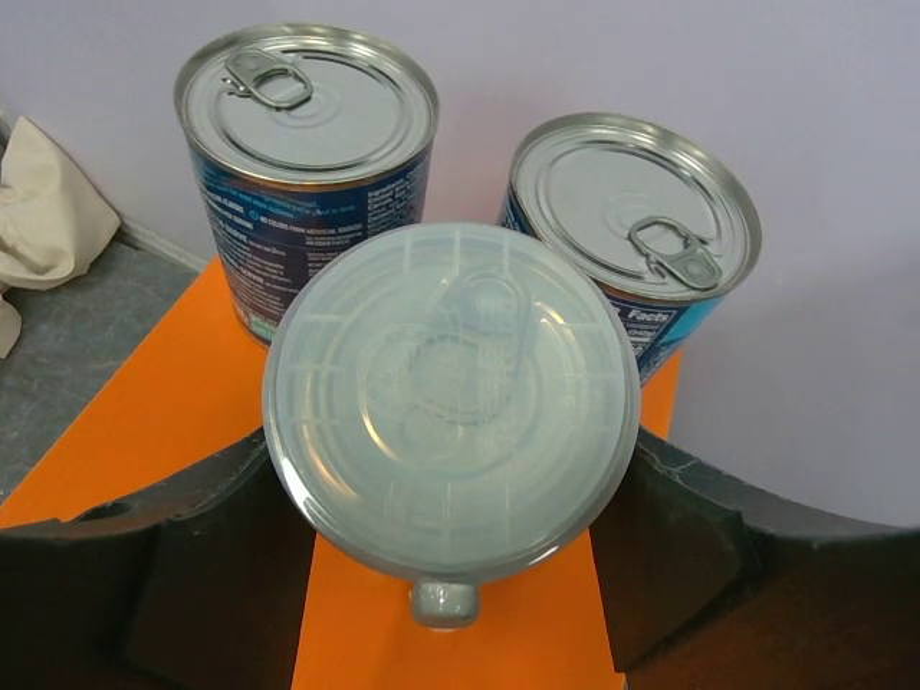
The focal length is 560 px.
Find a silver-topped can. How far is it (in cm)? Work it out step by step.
Pixel: (308, 121)
Opposite edges: (204, 200), (433, 132)
Apparent size = √((433 − 204)² + (200 − 132)²) = 239 px
Physical size ≈ 7.8 cm
Depth = focal length × physical size / apparent size = 560 × 7.8 / 239 = 18.3 cm
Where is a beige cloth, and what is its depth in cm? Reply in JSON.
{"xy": [59, 223], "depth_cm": 61.0}
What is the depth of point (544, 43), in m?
0.334
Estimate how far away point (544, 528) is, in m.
0.091
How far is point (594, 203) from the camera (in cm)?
18.1
